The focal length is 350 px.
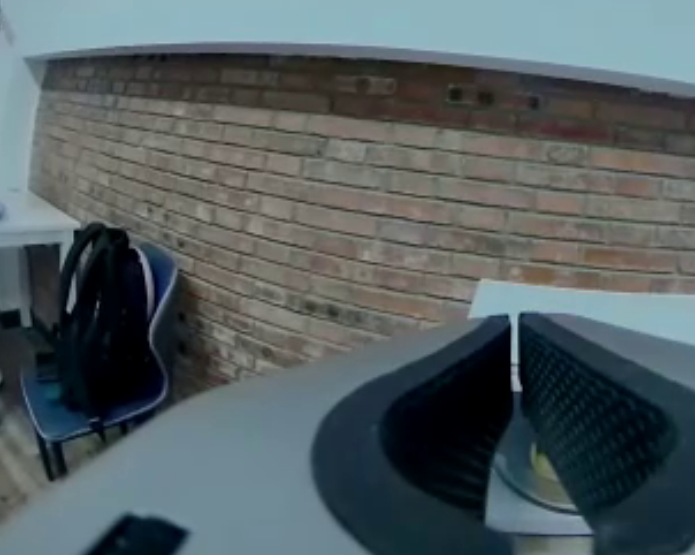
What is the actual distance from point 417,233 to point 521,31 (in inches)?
20.81

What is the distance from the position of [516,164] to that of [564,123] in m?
0.155

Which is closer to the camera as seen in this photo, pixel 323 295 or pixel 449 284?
pixel 449 284

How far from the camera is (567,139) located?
62.6 cm

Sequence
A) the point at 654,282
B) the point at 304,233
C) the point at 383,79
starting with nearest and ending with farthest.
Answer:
1. the point at 654,282
2. the point at 383,79
3. the point at 304,233

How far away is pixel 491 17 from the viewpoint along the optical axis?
0.528 meters

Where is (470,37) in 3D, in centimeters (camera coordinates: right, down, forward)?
(21.6, -47.6, 55.9)

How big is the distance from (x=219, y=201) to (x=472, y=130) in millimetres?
777

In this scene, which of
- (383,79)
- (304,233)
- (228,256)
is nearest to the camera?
(383,79)

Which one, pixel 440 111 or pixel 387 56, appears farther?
pixel 440 111

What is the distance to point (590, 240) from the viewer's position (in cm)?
66.2

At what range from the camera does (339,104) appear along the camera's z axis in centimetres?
86.4

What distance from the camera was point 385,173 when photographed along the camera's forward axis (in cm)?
84.6

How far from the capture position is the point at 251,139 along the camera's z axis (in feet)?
3.314

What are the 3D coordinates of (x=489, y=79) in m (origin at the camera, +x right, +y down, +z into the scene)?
(0.304, -0.455, 0.674)

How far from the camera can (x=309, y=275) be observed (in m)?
1.008

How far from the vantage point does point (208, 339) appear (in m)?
1.248

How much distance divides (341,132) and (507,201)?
1.512 feet

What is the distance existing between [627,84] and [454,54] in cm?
38.7

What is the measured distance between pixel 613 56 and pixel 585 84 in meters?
0.137

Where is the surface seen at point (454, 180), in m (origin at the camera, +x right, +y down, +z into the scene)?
(0.240, -0.219, 0.772)

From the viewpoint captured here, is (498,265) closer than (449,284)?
Yes

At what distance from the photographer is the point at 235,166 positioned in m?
1.054
